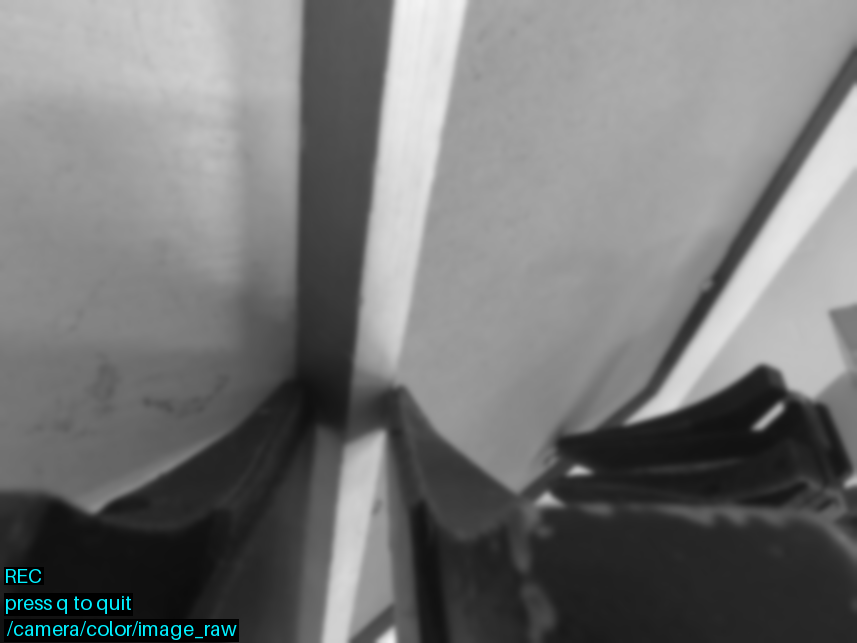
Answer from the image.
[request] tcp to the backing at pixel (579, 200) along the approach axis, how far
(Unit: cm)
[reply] 6.4
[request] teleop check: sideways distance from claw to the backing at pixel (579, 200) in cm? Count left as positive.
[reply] -7.1
